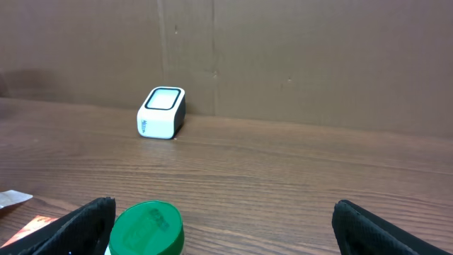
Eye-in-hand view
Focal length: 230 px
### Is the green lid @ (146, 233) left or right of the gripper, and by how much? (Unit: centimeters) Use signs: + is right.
-7.0

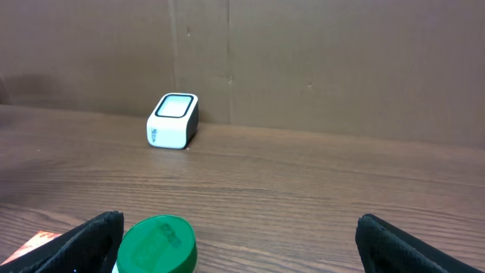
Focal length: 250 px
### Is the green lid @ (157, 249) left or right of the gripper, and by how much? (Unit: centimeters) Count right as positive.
-7.0

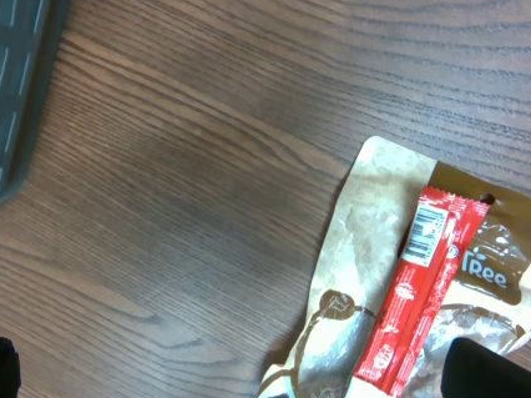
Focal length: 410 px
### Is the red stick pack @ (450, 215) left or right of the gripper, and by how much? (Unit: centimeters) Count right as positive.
12.2

